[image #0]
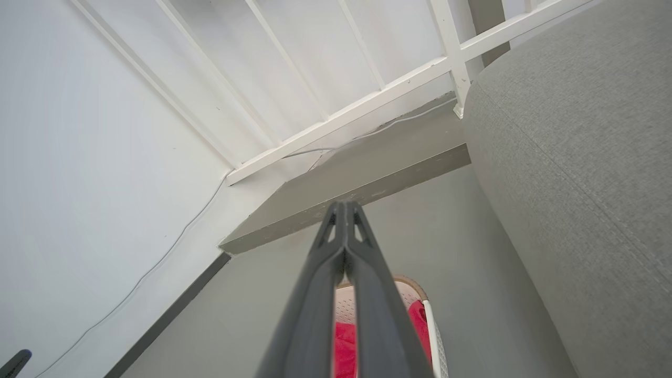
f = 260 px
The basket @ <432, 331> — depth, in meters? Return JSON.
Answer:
{"value_m": 0.331}
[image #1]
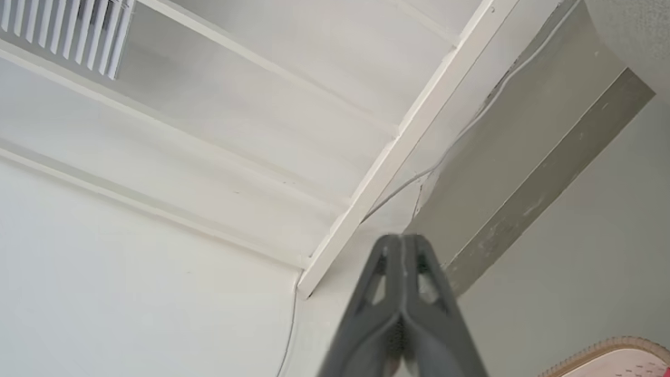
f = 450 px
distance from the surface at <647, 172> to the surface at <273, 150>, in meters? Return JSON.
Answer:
{"value_m": 0.783}
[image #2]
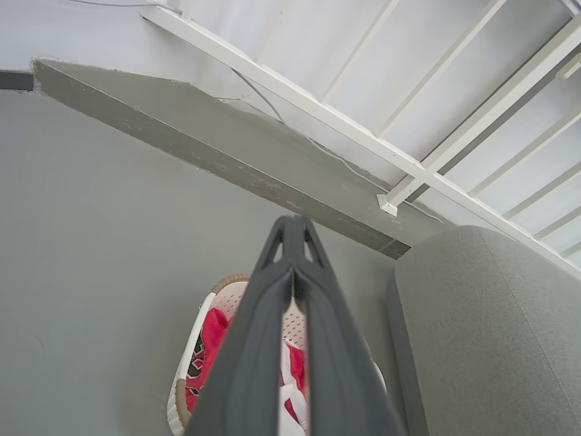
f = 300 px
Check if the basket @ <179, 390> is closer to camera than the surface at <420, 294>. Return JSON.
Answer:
{"value": true}
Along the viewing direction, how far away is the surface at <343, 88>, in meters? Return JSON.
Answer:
{"value_m": 0.950}
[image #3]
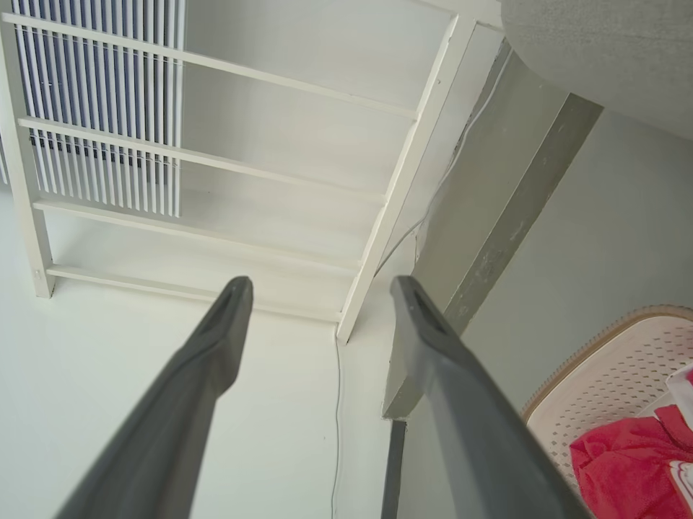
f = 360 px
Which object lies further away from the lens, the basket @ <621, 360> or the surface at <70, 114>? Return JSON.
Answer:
{"value": "surface at <70, 114>"}
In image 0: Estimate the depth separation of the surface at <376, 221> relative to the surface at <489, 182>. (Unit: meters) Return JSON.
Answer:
{"value_m": 0.341}
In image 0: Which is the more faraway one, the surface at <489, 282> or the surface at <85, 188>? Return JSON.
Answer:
{"value": "surface at <85, 188>"}
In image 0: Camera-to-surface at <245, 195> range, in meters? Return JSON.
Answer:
{"value_m": 1.025}
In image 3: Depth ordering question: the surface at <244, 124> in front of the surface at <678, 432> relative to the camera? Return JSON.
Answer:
{"value": false}
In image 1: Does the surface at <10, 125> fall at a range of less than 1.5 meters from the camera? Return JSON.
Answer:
{"value": true}
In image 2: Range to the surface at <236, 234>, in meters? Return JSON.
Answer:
{"value_m": 0.678}
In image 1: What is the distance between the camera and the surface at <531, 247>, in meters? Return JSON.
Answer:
{"value_m": 0.718}
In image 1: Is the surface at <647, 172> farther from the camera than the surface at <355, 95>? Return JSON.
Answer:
{"value": false}
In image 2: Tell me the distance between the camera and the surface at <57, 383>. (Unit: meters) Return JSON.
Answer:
{"value_m": 0.360}
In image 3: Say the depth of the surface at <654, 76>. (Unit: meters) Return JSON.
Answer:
{"value_m": 0.226}
